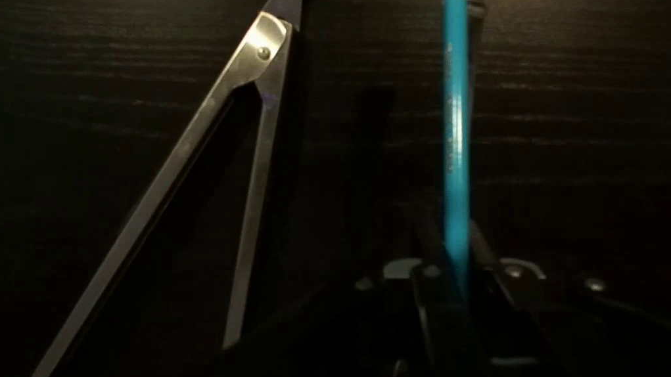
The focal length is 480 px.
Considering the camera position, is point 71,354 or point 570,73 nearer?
point 570,73

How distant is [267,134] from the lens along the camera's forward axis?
0.228 metres

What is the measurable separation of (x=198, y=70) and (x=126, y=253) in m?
0.098

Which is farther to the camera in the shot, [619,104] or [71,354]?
[71,354]

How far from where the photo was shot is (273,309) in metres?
0.251

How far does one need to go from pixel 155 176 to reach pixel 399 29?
0.134 meters

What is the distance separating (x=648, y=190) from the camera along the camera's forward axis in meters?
0.232

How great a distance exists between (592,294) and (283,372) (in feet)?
0.250

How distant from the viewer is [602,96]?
0.224m

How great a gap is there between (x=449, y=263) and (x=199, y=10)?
0.160 m

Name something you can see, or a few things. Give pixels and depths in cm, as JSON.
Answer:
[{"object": "blue pencil", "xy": [457, 122], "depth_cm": 15.5}]

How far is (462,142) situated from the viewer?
6.09 inches

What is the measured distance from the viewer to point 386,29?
0.724ft

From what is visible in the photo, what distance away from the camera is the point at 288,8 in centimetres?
21.9

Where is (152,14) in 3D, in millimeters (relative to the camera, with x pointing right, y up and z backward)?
(-82, 78, -222)

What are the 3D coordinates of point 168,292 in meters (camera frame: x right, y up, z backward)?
(-0.086, -0.054, -0.251)

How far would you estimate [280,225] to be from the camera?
241 millimetres
